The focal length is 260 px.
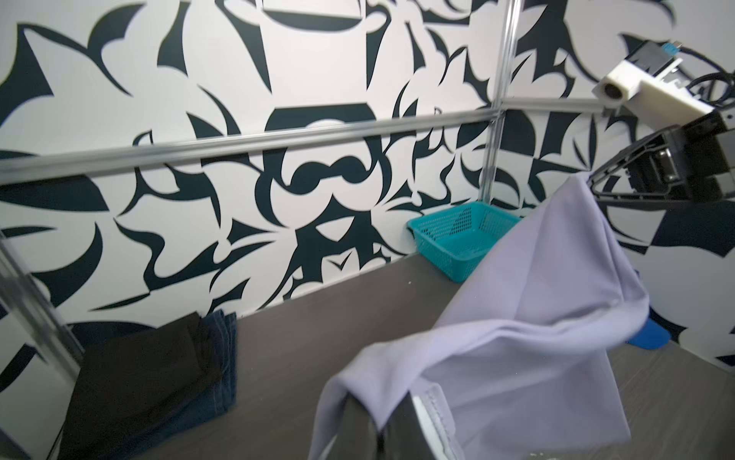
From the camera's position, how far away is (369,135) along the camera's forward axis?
0.682 m

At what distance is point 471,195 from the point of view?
39.87 inches

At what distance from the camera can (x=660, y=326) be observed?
591 millimetres

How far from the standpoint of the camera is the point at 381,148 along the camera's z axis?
0.746 m

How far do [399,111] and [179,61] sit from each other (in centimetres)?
49.9

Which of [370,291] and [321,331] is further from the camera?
[370,291]

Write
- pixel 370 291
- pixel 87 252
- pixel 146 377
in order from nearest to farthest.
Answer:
1. pixel 146 377
2. pixel 87 252
3. pixel 370 291

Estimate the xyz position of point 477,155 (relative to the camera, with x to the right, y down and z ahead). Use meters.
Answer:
(0.385, -0.231, 0.956)

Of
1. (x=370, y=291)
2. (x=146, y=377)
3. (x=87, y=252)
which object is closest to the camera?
(x=146, y=377)

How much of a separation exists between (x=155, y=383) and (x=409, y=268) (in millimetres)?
636

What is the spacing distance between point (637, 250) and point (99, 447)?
1105 millimetres

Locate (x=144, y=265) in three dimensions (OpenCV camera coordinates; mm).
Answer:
(-493, 87, 552)

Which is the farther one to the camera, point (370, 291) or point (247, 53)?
point (370, 291)

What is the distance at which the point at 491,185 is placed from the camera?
0.995 metres

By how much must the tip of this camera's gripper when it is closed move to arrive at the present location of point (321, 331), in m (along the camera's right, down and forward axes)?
(-0.126, 0.198, 0.527)

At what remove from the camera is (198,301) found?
2.071ft

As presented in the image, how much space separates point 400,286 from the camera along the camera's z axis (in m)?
0.760

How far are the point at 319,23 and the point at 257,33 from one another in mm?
133

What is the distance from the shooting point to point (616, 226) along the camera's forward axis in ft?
2.166

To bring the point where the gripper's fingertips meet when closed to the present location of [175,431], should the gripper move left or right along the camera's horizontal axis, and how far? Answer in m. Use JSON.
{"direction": "left", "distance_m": 0.329}

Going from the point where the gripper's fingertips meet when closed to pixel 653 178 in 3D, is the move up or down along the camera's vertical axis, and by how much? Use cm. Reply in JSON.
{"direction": "up", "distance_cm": 8.6}

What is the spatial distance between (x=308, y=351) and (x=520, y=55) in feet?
3.251

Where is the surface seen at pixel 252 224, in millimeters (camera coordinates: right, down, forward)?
(-300, 4, 638)

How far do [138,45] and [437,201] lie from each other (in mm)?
830

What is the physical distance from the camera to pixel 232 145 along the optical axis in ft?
1.746

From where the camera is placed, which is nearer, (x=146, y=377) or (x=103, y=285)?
(x=146, y=377)

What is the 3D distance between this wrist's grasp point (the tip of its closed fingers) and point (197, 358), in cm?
51.9
